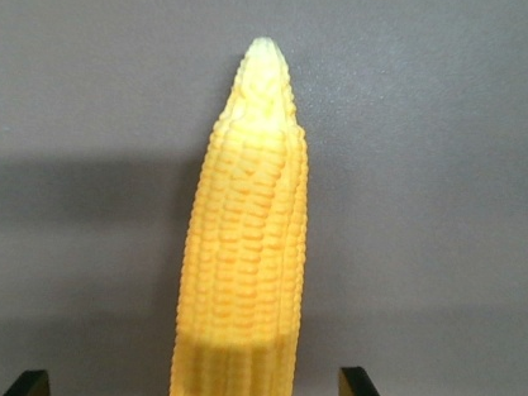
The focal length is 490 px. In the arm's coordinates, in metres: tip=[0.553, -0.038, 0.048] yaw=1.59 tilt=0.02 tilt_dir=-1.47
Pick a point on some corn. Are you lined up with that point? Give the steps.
Corn: pixel (243, 258)
Spot straight below the gripper: (198, 362)
Offset right in the picture ~ 0.016 m
Offset up in the picture ~ 0.038 m
Picture right, in the arm's axes = (cos(yaw), sin(yaw)) = (cos(1.59), sin(1.59)) = (-0.019, 1.000)
Picture up, in the arm's axes = (-sin(yaw), cos(yaw)) = (-1.000, -0.019)
Move = offset right * picture right + offset up * picture up = 0.016 * (-0.019, 1.000) + 0.038 * (-1.000, -0.019) = (-0.038, 0.015) m
Target = tip + move = (0.553, -0.038) + (-0.038, 0.015) = (0.515, -0.023) m
Length of the move = sqrt((-0.038)**2 + 0.015**2) = 0.041 m
Lined up (within 0.02 m)? 0.041 >= 0.02, so no
